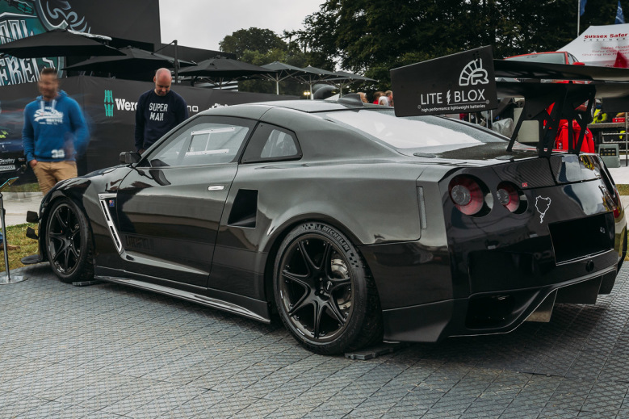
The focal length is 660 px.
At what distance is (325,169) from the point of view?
10.8 ft

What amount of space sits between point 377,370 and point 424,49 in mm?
25674

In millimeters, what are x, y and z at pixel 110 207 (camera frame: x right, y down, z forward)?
(-1403, -12, 4528)

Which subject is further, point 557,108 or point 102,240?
point 102,240

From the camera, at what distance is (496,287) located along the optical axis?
2828 millimetres

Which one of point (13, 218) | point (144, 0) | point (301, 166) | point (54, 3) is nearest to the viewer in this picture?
point (301, 166)

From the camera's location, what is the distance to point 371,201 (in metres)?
3.02

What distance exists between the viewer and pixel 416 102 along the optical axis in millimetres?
3070

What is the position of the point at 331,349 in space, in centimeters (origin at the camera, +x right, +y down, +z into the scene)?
(8, 67, 321)

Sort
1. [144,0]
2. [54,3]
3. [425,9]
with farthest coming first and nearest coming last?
[425,9] → [144,0] → [54,3]

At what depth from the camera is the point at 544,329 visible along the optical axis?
3531 millimetres

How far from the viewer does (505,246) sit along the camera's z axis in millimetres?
2837

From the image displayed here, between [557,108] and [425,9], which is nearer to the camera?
[557,108]

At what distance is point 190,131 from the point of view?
4328 millimetres

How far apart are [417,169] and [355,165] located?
0.37 meters

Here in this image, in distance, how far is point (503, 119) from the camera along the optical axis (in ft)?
30.6

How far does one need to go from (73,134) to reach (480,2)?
23.0 metres

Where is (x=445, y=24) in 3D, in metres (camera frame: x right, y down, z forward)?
(5.30, -7.50, 26.62)

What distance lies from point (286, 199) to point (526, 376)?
1403 millimetres

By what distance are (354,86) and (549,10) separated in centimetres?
978

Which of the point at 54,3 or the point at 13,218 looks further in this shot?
the point at 54,3

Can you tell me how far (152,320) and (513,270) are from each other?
87.8 inches

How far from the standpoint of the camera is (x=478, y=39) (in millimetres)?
26988
